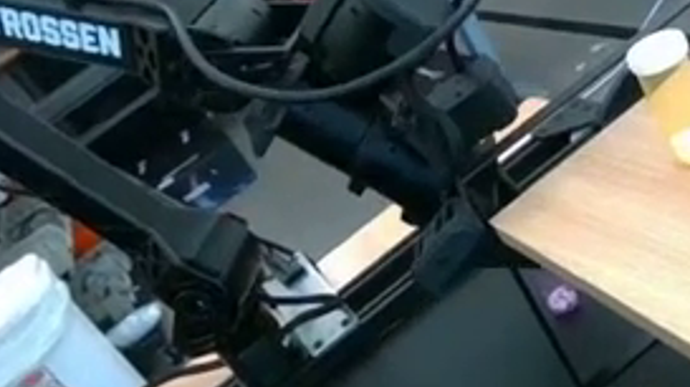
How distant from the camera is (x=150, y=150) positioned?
3826mm

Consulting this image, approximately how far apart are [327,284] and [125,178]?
8.45 inches

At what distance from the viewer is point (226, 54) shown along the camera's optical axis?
51.4cm

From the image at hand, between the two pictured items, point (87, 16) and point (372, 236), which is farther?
point (372, 236)

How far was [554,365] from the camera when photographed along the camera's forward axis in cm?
53.1

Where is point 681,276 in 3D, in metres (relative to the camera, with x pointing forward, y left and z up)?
(0.322, -0.138, -0.034)

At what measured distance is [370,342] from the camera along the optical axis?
671mm

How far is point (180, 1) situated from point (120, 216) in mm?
174

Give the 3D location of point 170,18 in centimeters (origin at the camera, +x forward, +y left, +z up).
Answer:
(51.9, 10.3, 10.4)

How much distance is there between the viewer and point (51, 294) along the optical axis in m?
2.274

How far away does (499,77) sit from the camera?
52.2cm

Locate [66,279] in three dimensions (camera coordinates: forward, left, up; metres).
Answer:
(2.734, 0.897, -0.286)

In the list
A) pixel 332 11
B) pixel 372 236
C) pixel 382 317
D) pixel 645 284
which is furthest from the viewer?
pixel 372 236

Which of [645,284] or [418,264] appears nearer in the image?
[645,284]

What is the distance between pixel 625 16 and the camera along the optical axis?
9.702 feet

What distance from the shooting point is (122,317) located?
2.806m

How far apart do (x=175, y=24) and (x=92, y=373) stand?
2052 mm

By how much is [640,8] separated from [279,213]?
154.6 centimetres

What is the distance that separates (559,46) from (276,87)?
8.976 feet

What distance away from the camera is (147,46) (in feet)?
1.712

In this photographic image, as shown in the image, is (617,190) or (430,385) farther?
(430,385)

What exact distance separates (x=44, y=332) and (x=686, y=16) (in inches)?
87.70

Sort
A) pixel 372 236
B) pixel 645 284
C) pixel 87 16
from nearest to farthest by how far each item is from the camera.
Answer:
pixel 645 284, pixel 87 16, pixel 372 236
